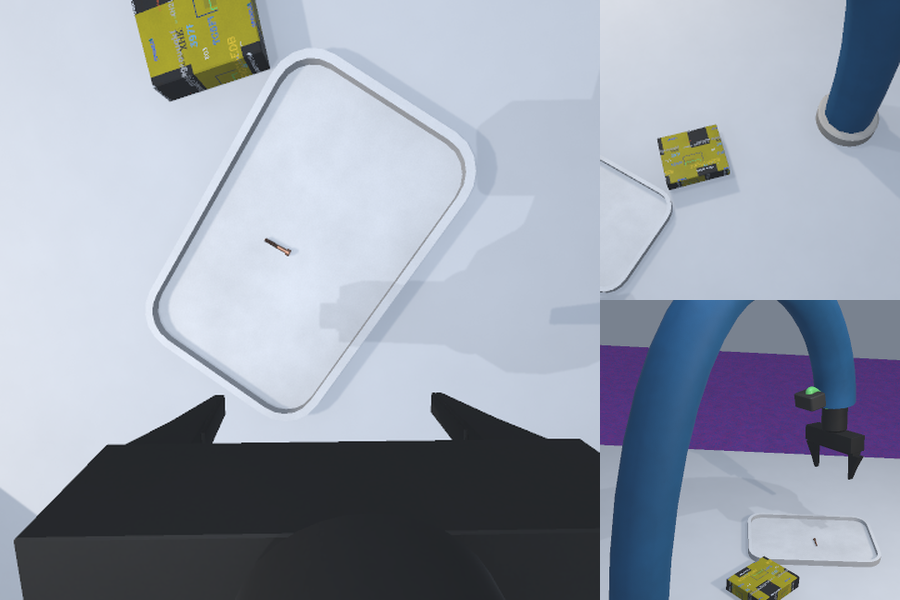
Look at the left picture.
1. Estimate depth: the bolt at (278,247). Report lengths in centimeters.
~23.0 cm
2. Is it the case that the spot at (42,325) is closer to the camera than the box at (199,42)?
no
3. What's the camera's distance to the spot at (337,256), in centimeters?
~22.8 cm
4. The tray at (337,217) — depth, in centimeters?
~22.5 cm
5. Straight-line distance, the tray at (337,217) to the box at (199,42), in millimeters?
~133 mm
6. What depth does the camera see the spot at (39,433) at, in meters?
~0.290 m
